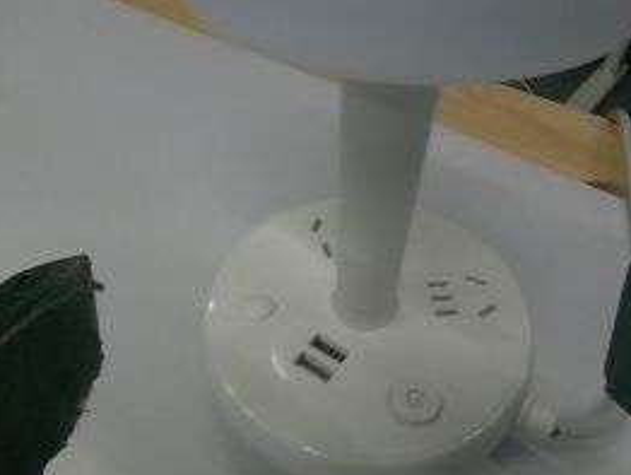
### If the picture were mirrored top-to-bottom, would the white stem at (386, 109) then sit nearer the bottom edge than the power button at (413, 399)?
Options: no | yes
yes

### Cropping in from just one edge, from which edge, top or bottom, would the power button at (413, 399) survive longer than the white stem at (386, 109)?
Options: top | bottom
top

